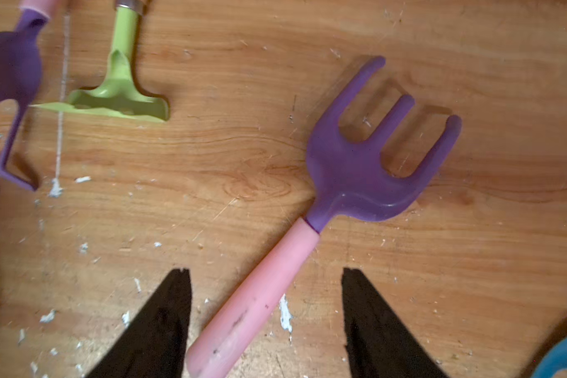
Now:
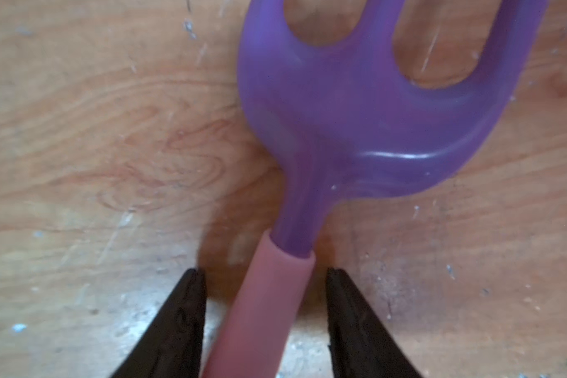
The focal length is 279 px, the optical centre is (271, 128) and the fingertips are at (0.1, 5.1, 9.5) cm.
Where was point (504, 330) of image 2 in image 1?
[419, 325]
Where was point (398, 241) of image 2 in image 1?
[371, 256]
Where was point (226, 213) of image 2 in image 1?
[285, 214]
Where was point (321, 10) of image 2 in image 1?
[353, 125]
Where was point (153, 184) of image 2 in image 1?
[252, 187]
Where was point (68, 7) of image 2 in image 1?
[236, 92]
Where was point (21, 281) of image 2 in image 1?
[168, 219]
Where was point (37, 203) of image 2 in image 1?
[191, 180]
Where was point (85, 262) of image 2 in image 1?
[205, 218]
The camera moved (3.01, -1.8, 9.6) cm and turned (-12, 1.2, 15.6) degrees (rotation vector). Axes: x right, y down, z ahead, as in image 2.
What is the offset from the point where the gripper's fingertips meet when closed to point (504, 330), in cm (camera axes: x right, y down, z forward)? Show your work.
Match in image 1: (419, 325)
Lens distortion: small
Corrected for the turn = (419, 325) rotated by (12, -1.2, -15.6) degrees = (433, 208)
Shift in y = 208 - 330 = -122 px
Pixels from centre = 208 - 128 = 80 px
Depth = (focal length · move down - pixels from centre · move ahead) / shift = (279 · (-1.8) - 80 · 9.6) / (-122) = (-502.2 - 768) / (-122) = -1270.2 / (-122) = 10.4 cm
Right of the camera ≈ 8.7 cm
Down from the camera ≈ 7.0 cm
Offset = (right, down, depth) - fingertips = (8.7, 7.0, 10.4) - (0.1, 5.1, 9.5) = (8.6, 1.9, 0.9) cm
If I closed now, would that point be between the fingertips? no
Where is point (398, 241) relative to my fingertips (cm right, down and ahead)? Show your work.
Match in image 1: (371, 256)
Lens distortion: small, but non-square pixels can throw off triangulation
Depth by eye ≈ 9.7 cm
Right of the camera ≈ 4.4 cm
Down from the camera ≈ 3.7 cm
Offset = (right, down, depth) - fingertips = (4.4, 3.7, 9.7) - (0.1, 5.1, 9.5) = (4.3, -1.4, 0.2) cm
If I closed now, would that point be between the fingertips? maybe
